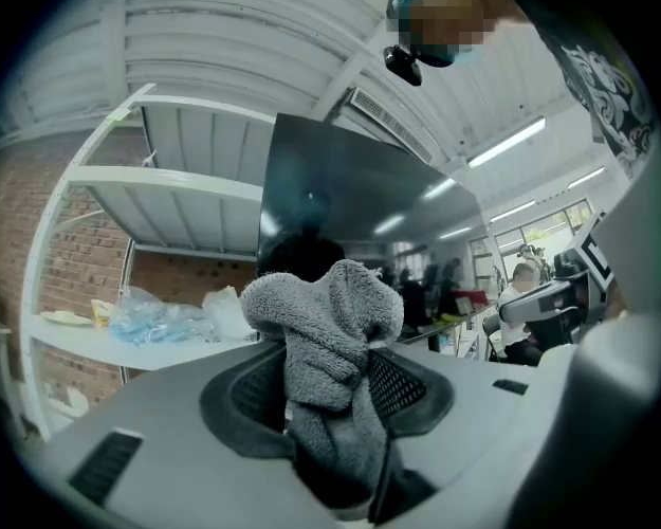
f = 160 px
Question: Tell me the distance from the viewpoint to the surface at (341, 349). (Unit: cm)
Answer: Depth: 8.3 cm.

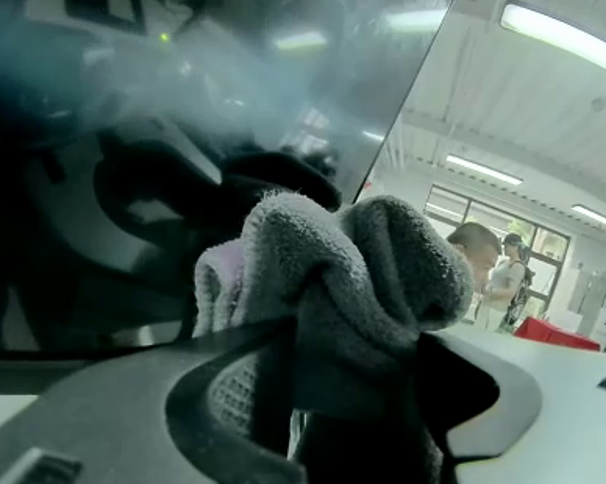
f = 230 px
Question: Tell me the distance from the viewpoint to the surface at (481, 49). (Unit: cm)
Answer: Depth: 126.6 cm.

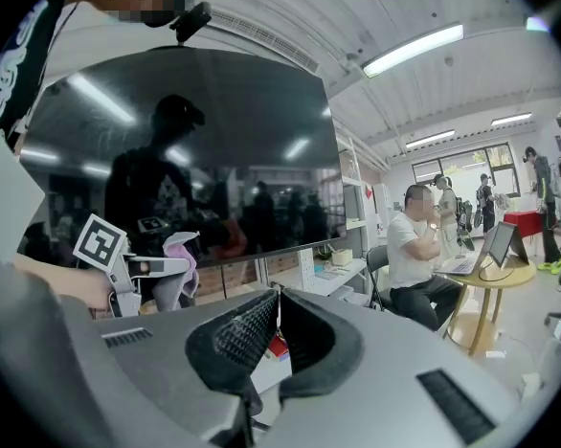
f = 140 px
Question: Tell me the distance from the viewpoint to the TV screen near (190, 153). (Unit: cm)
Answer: Depth: 29.1 cm.

